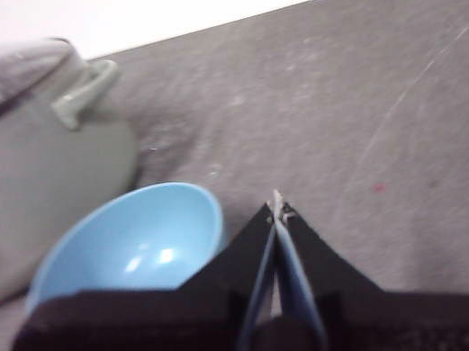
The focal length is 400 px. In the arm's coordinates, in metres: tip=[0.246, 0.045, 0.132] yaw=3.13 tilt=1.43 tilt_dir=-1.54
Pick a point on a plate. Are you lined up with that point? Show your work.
Plate: pixel (130, 243)
Spot straight below the gripper: below the picture
Gap right in the picture ≈ -0.137 m
Gap up in the picture ≈ 0.113 m
Picture right, in the arm's axes = (cos(yaw), sin(yaw)) = (cos(3.13), sin(3.13)) = (-1.000, 0.012)
Picture up, in the arm's axes = (-sin(yaw), cos(yaw)) = (-0.012, -1.000)
Move = gap right × picture right + gap up × picture up = -0.137 × (-1.000, 0.012) + 0.113 × (-0.012, -1.000) = (0.136, -0.115) m
New position = tip + move = (0.246, 0.045) + (0.136, -0.115) = (0.382, -0.070) m
Length of the move = √(0.136² + (-0.115)²) = 0.178 m
Lined up (within 0.02 m)? 0.178 ≥ 0.02, so no
